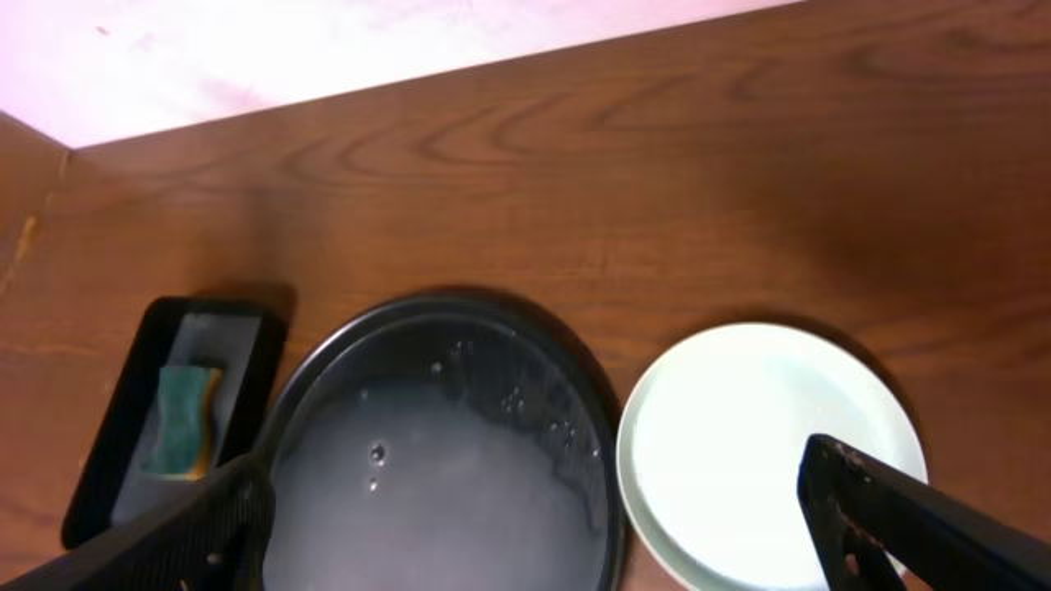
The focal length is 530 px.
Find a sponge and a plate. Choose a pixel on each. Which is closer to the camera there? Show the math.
Sponge: at (181, 453), depth ≈ 53.1 cm
Plate: at (752, 386), depth ≈ 38.0 cm
Depths: 38.0 < 53.1
Answer: plate
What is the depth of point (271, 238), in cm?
63.3
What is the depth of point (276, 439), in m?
0.520
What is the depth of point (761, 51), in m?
0.481
